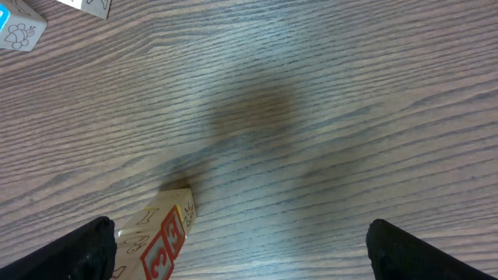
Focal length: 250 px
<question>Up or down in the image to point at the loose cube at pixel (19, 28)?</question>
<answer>up</answer>
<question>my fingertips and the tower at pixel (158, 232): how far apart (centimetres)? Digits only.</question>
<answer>8.4</answer>
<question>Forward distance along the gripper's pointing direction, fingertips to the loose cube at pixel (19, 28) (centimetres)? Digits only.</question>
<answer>12.2</answer>
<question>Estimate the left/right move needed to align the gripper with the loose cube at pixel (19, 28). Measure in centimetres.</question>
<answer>left 16.3</answer>
